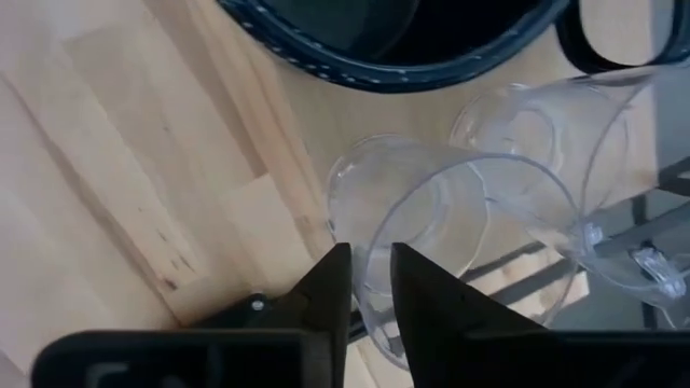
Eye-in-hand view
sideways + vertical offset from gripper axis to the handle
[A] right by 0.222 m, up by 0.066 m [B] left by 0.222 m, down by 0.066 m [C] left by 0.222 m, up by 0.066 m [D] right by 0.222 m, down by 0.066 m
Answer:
A
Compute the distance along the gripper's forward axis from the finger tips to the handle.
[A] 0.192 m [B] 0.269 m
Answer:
B
